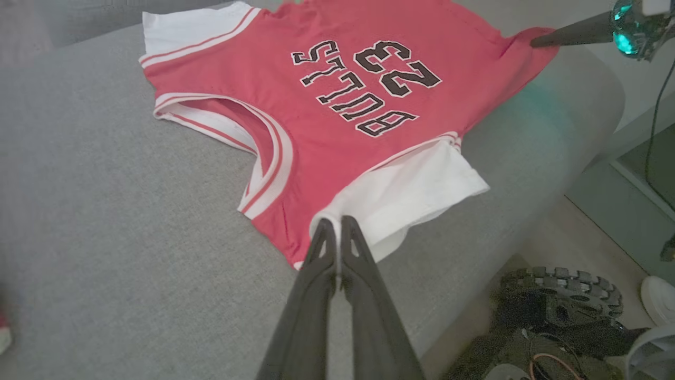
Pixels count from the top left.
Query: Is the surface at (x=354, y=230) less than 40 mm out from the lens?
Result: no
Query: Is the surface at (x=193, y=79) less than 120 mm out from the lens?
Result: no
Query: Is the surface at (x=512, y=114) less than 700 mm out from the lens?
Result: yes
Query: Is the surface at (x=260, y=63) less than 200 mm out from the lens?
Result: no
Query: Is the surface at (x=578, y=126) less than 670 mm out from the lens?
Result: yes
